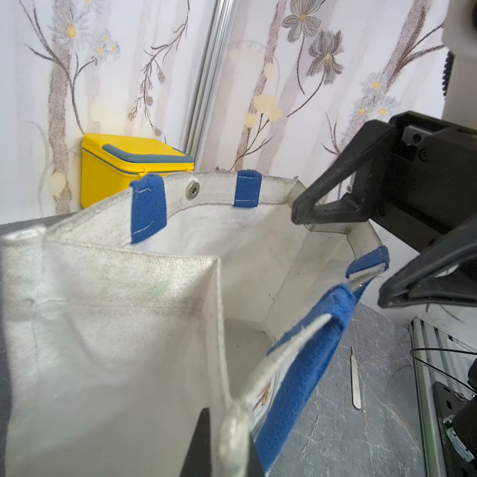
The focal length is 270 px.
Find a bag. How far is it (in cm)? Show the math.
Position in the image: (160, 295)
Opposite edges: (3, 327), (348, 321)
Span in the image = sqrt((348 - 3)^2 + (327 - 321)^2) = 345 px
Physical span ≈ 14.6 cm
Distance = focal length * physical span / span in the image = 270 * 14.6 / 345 = 11.4 cm
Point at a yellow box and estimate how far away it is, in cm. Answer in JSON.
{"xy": [118, 158], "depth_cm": 47.5}
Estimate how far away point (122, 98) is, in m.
0.541
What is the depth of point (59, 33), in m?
0.414
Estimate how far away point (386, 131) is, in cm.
16.1
